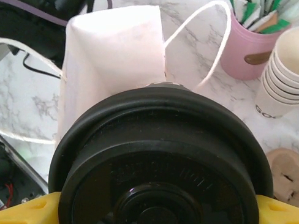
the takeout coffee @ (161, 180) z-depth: 0.07 meters
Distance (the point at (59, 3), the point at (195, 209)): 0.33 meters
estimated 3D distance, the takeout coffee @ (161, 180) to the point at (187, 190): 0.01 meters
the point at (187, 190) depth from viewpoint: 0.07 meters
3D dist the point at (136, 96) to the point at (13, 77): 0.65 meters
